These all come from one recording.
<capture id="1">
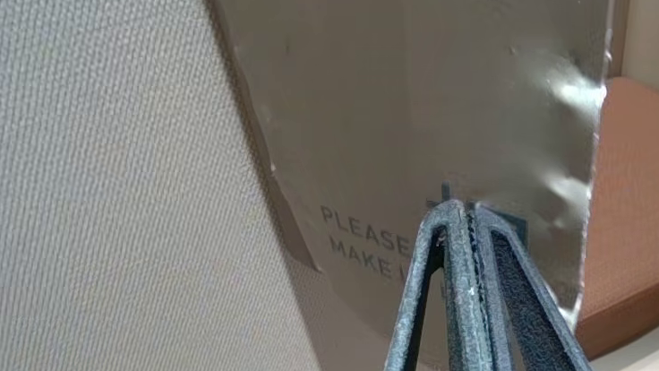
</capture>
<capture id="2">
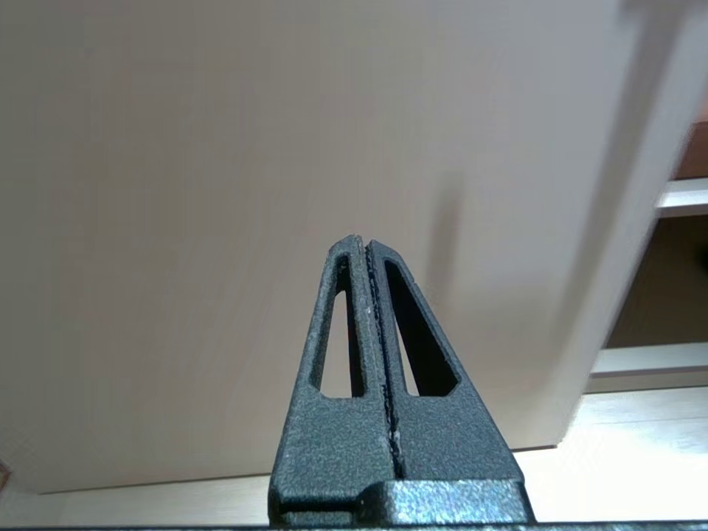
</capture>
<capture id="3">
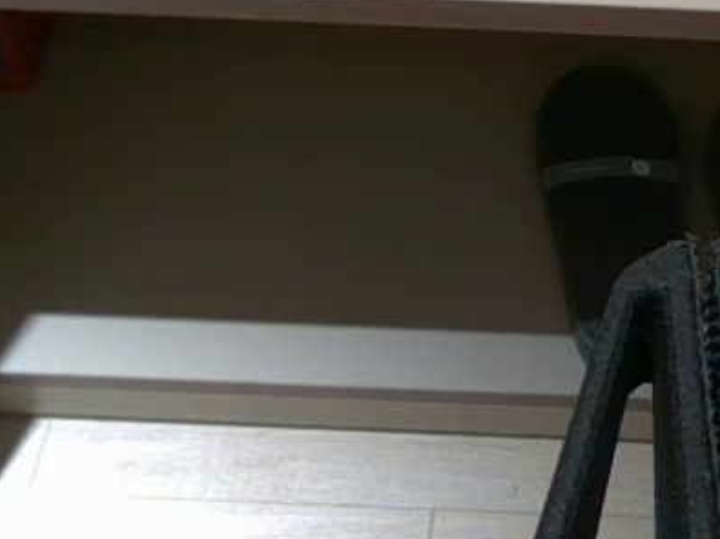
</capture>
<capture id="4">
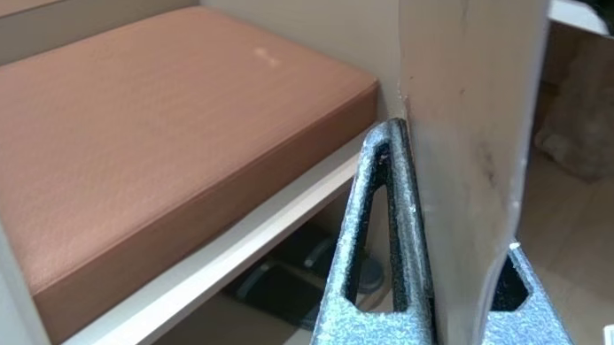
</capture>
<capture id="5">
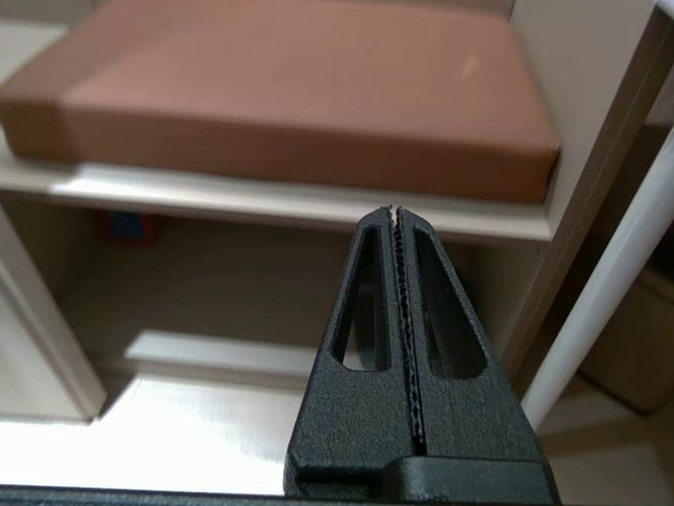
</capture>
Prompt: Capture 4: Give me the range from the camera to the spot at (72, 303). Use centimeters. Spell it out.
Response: Sixty-two centimetres.

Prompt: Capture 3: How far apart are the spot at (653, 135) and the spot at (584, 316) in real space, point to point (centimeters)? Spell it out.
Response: Seventeen centimetres.

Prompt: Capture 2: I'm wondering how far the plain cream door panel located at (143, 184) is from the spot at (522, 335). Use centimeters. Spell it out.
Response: Fifty centimetres.

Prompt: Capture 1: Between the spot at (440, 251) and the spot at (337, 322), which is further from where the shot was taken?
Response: The spot at (337, 322).

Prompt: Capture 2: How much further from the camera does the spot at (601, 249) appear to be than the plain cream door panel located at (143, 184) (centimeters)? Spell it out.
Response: Ten centimetres.

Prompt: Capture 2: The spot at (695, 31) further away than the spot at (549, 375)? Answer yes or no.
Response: No.

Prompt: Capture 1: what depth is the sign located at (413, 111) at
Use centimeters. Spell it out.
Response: Thirteen centimetres.

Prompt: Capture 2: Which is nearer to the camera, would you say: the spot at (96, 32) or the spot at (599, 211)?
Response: The spot at (96, 32).

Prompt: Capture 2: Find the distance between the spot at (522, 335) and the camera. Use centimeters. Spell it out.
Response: Sixty-four centimetres.

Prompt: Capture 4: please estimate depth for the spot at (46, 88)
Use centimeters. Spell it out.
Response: Eighty-eight centimetres.

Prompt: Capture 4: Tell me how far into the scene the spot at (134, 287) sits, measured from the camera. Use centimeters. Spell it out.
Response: Sixty-eight centimetres.

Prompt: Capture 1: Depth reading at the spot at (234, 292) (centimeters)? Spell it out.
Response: Twenty-two centimetres.

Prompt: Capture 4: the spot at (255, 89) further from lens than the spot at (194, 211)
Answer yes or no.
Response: Yes.

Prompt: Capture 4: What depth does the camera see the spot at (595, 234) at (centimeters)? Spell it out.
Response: One hundred forty centimetres.

